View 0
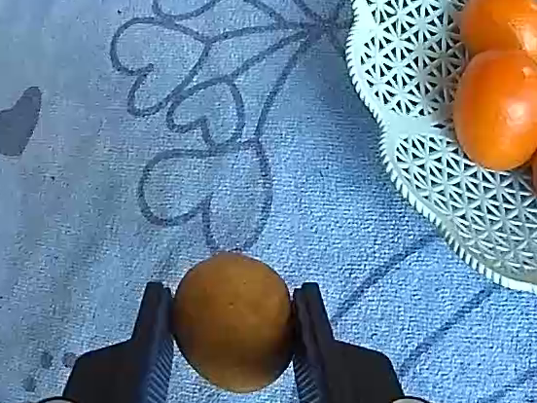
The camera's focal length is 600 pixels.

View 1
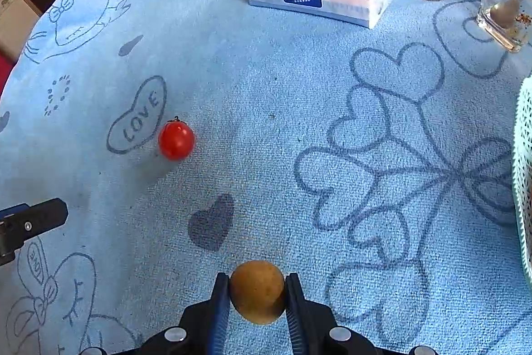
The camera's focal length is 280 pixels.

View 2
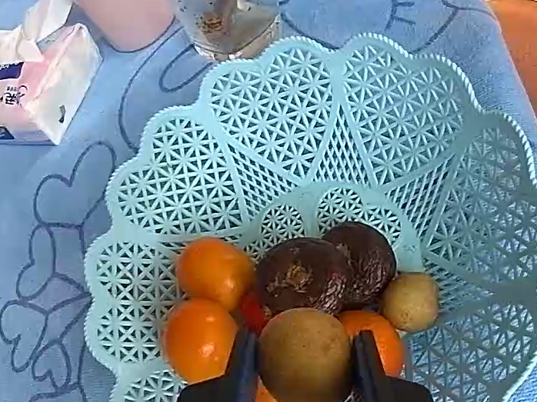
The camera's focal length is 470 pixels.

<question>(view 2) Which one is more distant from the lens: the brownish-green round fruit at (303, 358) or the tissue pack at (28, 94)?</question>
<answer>The tissue pack</answer>
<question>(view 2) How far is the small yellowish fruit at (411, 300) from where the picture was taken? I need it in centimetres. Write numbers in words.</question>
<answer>Nineteen centimetres</answer>
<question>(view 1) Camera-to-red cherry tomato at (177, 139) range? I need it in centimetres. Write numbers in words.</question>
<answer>Eighteen centimetres</answer>
